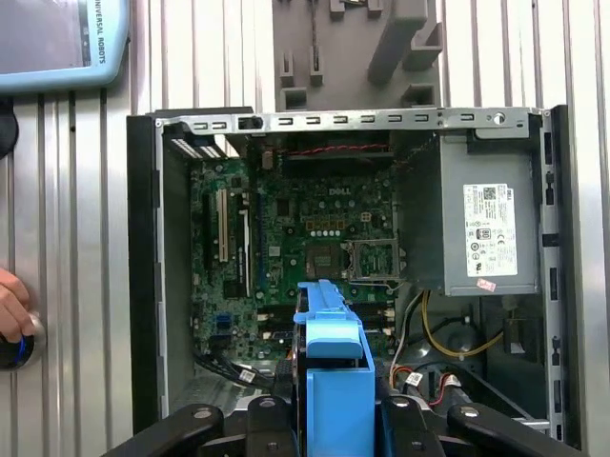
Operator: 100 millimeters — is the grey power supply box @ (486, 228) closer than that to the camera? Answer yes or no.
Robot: no
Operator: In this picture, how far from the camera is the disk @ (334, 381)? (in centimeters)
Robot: 11.5 centimeters
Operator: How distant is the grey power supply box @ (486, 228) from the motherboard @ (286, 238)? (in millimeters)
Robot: 224 millimeters
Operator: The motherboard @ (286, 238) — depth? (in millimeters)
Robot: 457 millimeters
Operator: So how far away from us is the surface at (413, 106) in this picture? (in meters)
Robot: 0.439 meters
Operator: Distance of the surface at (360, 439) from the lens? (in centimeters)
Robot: 11.3 centimeters
